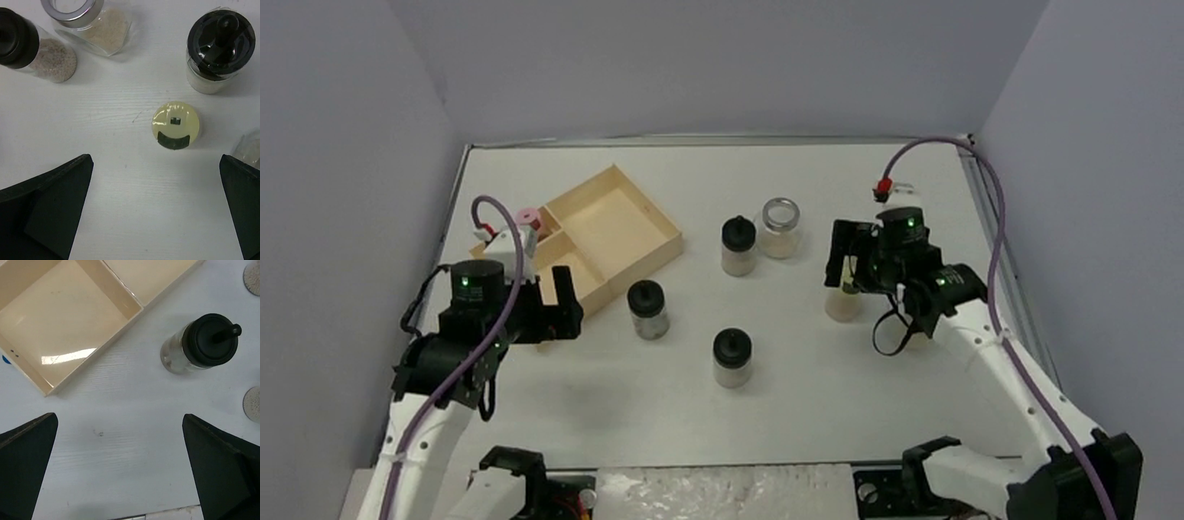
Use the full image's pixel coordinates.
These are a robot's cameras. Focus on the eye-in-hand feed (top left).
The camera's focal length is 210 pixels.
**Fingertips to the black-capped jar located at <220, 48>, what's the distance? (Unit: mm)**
119

